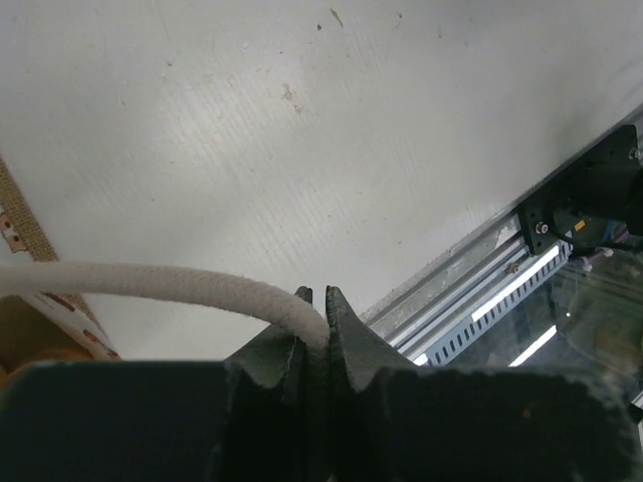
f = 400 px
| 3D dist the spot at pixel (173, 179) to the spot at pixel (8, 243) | 4.1 in. |
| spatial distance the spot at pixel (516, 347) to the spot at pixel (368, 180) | 12.7 in. |
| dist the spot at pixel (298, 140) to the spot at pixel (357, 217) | 3.3 in. |
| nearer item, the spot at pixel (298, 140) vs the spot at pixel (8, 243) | The spot at pixel (8, 243). |
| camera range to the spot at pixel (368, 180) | 13.1 in. |
